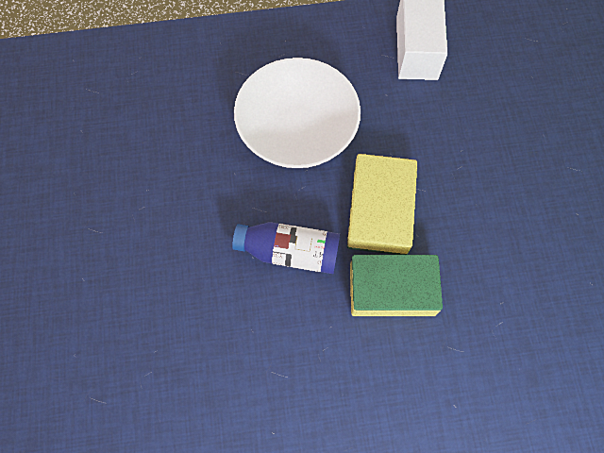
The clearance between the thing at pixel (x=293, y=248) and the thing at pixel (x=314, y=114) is 6.8 cm.
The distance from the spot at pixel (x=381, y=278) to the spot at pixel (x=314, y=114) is 24.1 cm.
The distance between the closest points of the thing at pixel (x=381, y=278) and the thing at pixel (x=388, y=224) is 1.0 cm.
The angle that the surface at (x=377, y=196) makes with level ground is 0°.
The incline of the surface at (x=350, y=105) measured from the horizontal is 61°.
